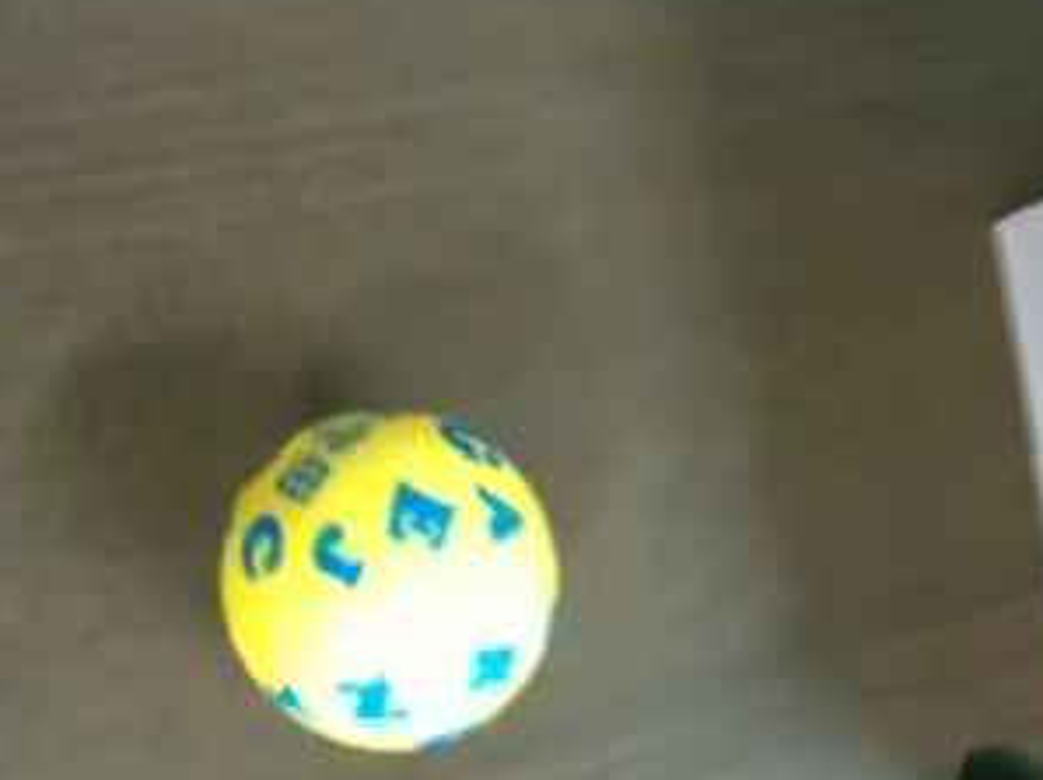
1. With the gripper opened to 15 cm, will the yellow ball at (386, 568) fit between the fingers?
yes
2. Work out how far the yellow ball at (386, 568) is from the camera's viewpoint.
~0.198 m
